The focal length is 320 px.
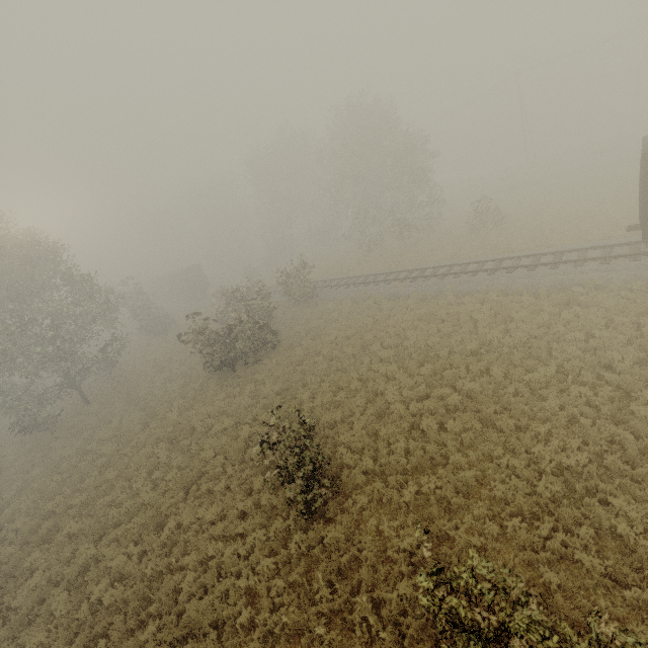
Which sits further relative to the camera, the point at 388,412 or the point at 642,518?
the point at 388,412

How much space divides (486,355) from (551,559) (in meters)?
7.56

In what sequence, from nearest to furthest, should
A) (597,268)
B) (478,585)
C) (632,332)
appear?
(478,585)
(632,332)
(597,268)

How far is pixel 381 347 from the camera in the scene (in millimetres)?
17188

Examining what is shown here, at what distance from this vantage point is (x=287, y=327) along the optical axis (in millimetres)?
25625

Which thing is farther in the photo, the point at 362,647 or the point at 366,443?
the point at 366,443

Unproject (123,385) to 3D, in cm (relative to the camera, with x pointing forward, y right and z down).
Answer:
(2686, -1666, 508)

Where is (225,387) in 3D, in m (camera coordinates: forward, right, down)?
(20.47, -6.24, 4.00)

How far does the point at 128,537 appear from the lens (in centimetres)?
1190

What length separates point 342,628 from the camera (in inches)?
295

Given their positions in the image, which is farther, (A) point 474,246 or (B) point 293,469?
(A) point 474,246

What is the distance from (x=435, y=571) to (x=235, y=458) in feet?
34.8

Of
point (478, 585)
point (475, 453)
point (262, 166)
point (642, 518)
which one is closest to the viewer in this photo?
point (478, 585)

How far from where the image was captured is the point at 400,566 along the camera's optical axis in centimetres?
809

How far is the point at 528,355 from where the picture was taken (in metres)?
13.1

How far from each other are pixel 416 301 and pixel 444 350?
19.6 ft

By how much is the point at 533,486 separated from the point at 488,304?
400 inches

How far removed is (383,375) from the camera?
1558cm

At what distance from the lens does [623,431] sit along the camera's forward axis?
28.4 feet
